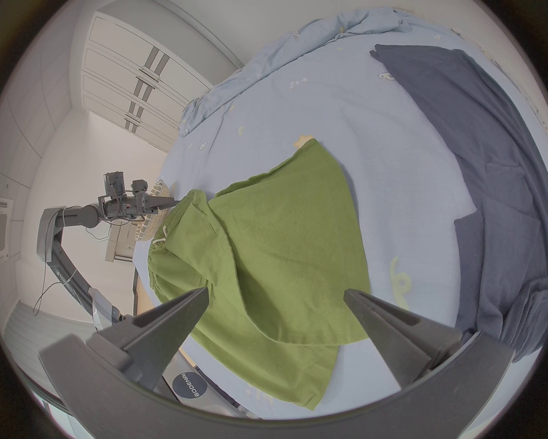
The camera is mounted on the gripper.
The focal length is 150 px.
Please compute the straight-line distance between the surface at (367,288) and the surface at (297,340).
3.6 inches
How far does the surface at (350,221) sit from the surface at (372,182)?
2.2 inches
how far away is the surface at (297,340) from the camera in this shot
5.2 inches
Would you say the surface at (350,221) or the surface at (367,288) is farther from the camera?
the surface at (350,221)
